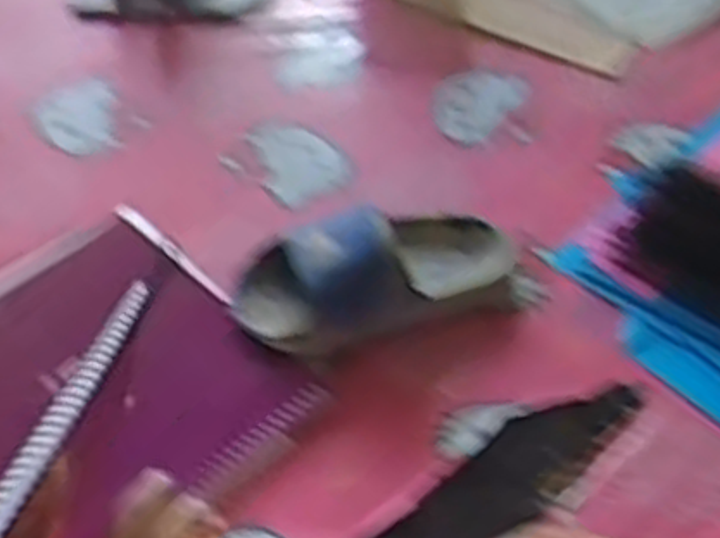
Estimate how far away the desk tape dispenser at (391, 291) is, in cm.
69.2
